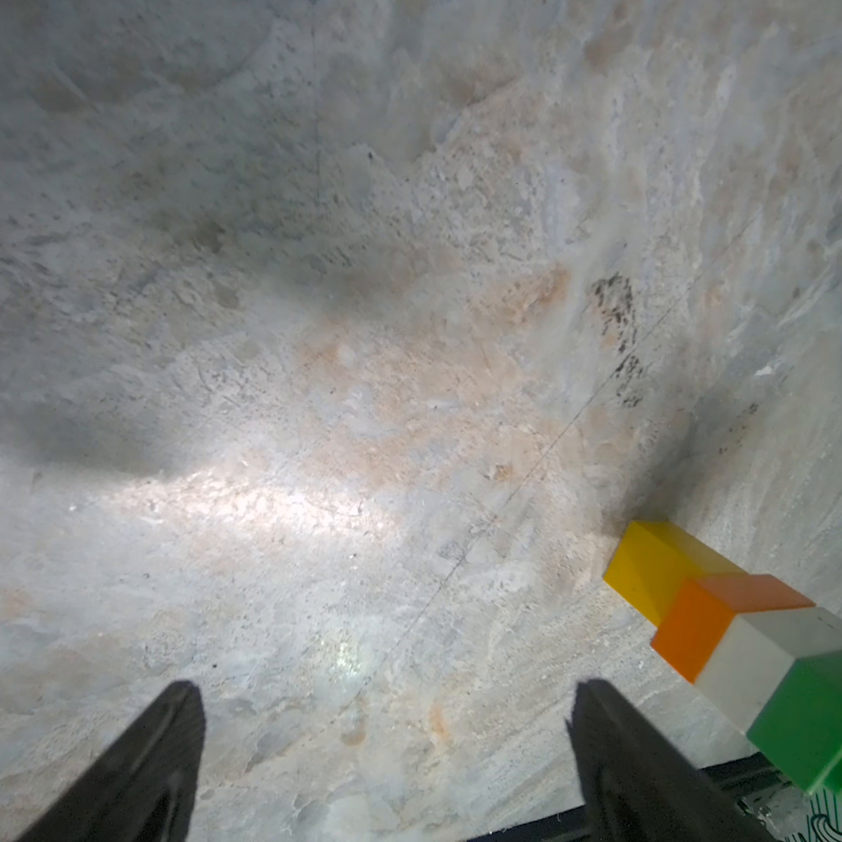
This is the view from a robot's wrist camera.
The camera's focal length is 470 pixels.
the orange brick at (x=711, y=598) lateral offset from the fingertips - 0.120 metres to the right
the yellow brick at (x=659, y=556) L/R of the fingertips - right
the orange brick at (x=711, y=598) forward distance from tips along the gripper's axis - 0.067 metres
the yellow brick at (x=659, y=556) axial distance ahead of gripper - 0.098 metres
